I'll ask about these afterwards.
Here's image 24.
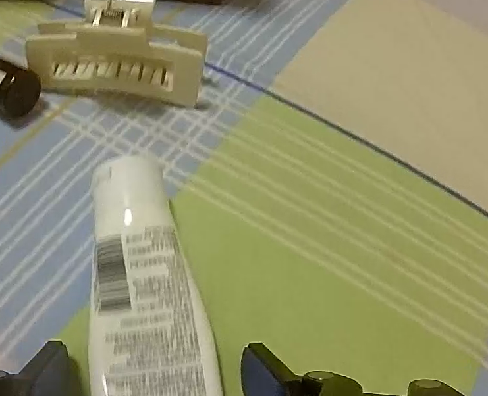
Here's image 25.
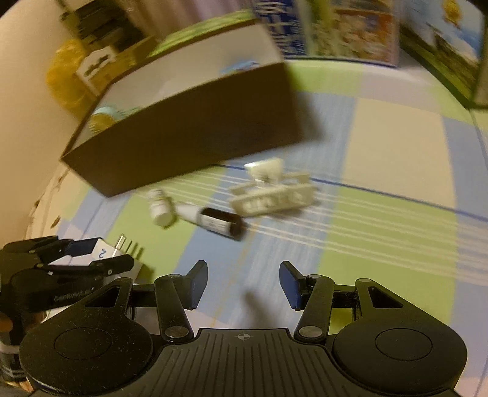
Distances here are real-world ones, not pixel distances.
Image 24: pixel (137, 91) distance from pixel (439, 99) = 17.1 cm.
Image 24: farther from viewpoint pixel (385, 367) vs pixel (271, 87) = Pixel (271, 87).
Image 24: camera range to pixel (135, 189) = 18.2 cm.
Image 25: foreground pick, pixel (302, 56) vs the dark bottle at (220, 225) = The dark bottle at (220, 225).
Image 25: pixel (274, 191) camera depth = 21.5 cm.
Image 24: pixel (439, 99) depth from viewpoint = 27.1 cm.
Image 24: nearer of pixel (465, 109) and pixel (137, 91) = Pixel (137, 91).
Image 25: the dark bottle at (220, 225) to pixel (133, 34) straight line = 196.0 cm.
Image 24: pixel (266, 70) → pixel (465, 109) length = 12.1 cm.
